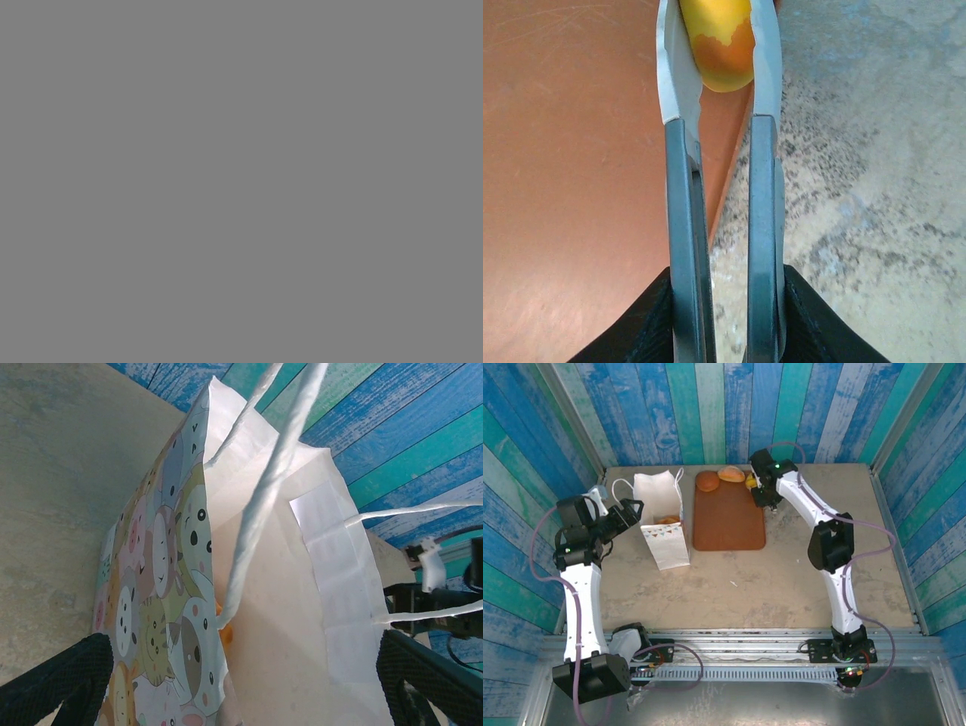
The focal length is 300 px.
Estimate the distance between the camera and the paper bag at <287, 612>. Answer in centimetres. About 25.9 cm.
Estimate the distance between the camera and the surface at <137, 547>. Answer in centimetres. About 21.7 cm.
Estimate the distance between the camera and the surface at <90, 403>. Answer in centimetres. About 42.4 cm.
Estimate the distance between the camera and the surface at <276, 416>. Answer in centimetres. About 55.9 cm.
